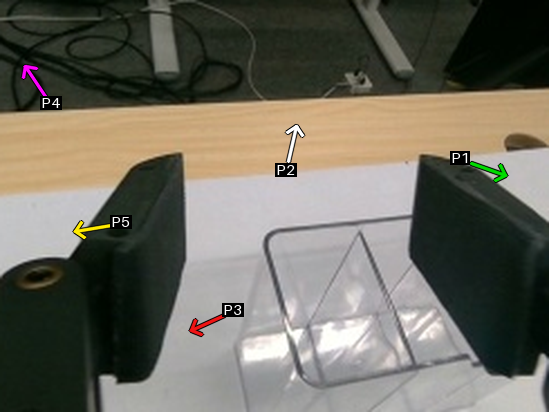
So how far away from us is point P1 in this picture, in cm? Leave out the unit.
38.2
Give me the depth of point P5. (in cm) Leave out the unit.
29.0
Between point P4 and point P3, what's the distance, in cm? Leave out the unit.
129.2
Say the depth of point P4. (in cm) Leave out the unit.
129.8
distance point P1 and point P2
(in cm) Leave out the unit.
17.0
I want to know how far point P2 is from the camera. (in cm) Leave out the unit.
40.8
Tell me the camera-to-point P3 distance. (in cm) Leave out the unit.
26.6
